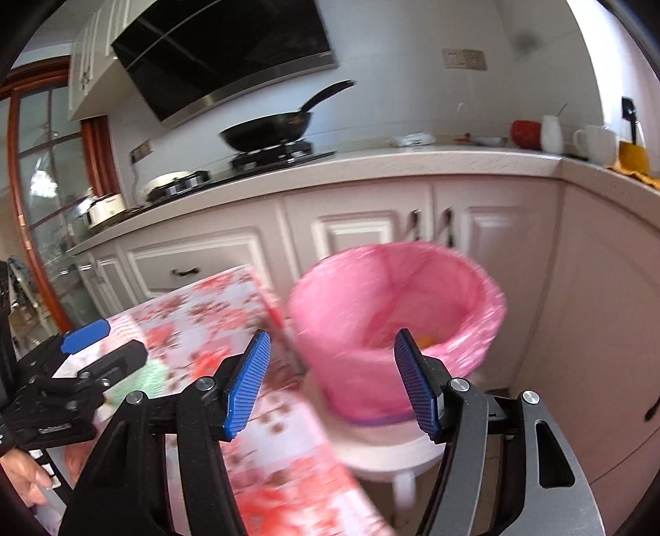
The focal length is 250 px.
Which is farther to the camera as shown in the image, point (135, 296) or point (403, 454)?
point (135, 296)

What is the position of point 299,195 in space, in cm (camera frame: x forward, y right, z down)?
(48.0, -6.4, -15.0)

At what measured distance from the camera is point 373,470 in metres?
0.272

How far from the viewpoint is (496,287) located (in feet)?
0.762

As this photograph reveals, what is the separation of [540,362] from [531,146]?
2.037 feet

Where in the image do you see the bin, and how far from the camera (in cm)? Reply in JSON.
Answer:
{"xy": [396, 322], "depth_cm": 42.3}

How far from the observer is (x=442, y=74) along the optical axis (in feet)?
2.232

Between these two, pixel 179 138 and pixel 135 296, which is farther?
pixel 179 138

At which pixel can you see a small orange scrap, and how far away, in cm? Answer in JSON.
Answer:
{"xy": [425, 340], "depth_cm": 40.4}

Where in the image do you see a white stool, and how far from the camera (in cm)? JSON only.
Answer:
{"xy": [388, 454], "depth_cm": 28.8}

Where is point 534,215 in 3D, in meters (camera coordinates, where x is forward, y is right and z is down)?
(0.380, 0.404, -0.114)

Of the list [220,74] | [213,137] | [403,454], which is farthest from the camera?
[213,137]

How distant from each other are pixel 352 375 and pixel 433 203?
35.7 centimetres

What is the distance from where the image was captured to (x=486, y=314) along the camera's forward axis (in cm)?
19.8

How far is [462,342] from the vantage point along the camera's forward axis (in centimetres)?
18.5

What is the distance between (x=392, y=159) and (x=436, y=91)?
673mm

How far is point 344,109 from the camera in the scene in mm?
844

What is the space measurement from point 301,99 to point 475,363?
3.445ft

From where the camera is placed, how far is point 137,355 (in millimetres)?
119

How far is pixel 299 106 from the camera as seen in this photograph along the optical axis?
867mm
